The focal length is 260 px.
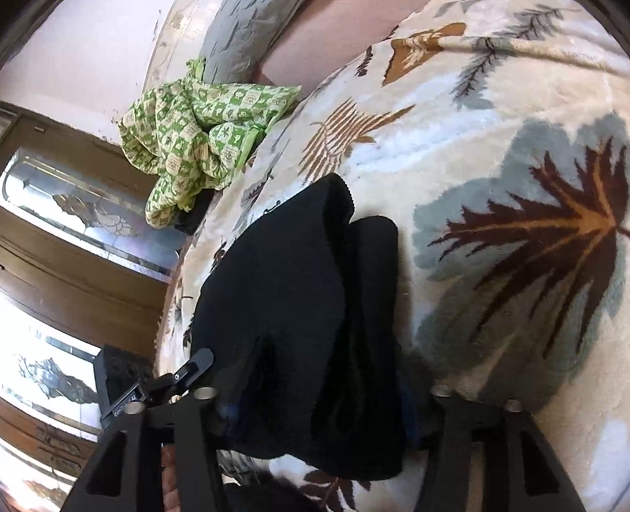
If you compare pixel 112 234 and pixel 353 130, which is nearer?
pixel 353 130

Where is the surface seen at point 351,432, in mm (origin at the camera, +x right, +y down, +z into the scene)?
(15, 72, 87)

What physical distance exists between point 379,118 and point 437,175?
0.360 ft

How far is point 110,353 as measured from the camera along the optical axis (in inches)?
7.93

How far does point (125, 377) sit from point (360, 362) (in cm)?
26.1

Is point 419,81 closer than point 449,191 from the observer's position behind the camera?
No

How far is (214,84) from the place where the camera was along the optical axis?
20.55 inches

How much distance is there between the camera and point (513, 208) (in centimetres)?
8.9

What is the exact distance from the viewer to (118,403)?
135 mm

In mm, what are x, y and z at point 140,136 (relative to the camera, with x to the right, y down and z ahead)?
(-488, -346, 540)

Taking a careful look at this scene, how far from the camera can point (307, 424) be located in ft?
0.296

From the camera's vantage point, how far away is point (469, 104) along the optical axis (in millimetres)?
131

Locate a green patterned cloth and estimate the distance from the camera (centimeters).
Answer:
(190,131), 52.5 centimeters

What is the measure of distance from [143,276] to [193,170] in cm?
78.4

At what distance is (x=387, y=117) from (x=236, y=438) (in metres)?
0.245

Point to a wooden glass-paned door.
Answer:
(65, 223)

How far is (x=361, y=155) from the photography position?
0.201 m

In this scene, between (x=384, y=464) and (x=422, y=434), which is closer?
(x=422, y=434)

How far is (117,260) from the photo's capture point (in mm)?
992
